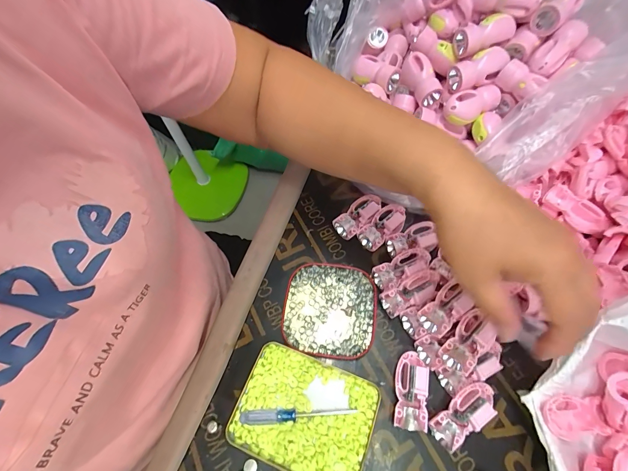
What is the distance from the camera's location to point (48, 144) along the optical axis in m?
0.176

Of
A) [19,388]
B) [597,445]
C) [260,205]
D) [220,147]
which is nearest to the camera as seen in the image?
[19,388]

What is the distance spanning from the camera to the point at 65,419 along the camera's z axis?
18.3 cm

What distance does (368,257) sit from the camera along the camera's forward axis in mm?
375

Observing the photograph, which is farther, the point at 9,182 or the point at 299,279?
the point at 299,279

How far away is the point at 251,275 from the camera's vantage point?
14.19 inches

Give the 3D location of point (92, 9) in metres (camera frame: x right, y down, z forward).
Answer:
(-0.136, -0.139, 0.189)

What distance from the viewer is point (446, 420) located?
0.282m

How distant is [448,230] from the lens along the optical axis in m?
0.217

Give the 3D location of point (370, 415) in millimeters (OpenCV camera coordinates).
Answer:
(54, 171, 293)

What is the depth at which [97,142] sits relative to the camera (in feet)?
0.645

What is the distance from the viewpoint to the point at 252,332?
340 mm

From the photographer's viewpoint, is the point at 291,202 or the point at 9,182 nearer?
the point at 9,182

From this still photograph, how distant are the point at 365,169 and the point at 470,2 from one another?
287mm

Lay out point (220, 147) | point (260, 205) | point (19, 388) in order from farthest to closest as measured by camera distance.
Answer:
point (260, 205) > point (220, 147) > point (19, 388)

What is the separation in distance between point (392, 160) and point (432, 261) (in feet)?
0.537

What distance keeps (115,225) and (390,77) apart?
0.351 metres

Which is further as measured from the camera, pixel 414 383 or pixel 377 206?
pixel 377 206

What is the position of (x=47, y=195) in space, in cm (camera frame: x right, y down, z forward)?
(-15.5, -2.3, 18.0)

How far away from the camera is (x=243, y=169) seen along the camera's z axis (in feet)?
4.220

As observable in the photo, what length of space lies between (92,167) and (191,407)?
0.237 meters

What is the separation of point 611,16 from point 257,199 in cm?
113.3

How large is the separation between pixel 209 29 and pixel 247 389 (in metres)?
0.326
